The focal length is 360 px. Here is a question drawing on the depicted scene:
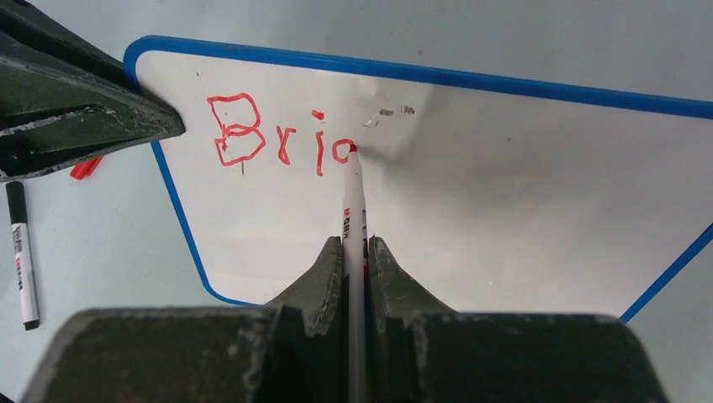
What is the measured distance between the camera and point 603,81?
31.9 centimetres

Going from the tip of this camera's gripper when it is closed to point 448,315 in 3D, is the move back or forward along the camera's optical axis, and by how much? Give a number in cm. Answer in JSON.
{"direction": "back", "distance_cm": 11.4}

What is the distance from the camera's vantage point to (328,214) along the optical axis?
0.687ft

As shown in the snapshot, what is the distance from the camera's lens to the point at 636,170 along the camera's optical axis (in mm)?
157

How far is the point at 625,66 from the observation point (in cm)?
31.9

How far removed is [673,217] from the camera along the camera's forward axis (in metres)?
0.169

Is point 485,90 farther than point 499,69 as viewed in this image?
No

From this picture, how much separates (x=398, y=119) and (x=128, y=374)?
0.147 meters

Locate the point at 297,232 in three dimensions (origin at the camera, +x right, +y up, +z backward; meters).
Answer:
(-0.038, -0.018, -0.224)

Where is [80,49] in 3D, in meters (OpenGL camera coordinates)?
(-0.129, 0.071, -0.165)

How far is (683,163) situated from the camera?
0.494 ft

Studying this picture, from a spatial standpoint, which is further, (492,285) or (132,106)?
(492,285)

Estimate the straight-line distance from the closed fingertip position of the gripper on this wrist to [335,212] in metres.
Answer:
0.061

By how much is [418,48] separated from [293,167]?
21.5cm

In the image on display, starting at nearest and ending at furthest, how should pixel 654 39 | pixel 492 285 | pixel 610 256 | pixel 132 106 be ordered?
pixel 132 106
pixel 610 256
pixel 492 285
pixel 654 39

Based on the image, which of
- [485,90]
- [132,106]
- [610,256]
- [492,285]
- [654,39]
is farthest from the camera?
[654,39]

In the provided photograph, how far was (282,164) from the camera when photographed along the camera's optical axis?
7.57 inches

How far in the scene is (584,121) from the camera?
0.483ft

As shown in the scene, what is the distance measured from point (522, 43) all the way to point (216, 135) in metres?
0.289

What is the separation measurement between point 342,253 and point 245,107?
96 millimetres

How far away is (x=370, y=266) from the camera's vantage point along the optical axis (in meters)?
0.108

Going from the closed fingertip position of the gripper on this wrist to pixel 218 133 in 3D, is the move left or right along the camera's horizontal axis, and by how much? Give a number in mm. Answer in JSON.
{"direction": "left", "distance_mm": 72}

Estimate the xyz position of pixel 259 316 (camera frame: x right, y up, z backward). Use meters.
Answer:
(-0.010, -0.011, -0.034)

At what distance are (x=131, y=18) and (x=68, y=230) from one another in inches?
8.86

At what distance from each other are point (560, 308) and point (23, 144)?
0.304m

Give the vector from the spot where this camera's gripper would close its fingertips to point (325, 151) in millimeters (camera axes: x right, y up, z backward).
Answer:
(-16, 43, -32)
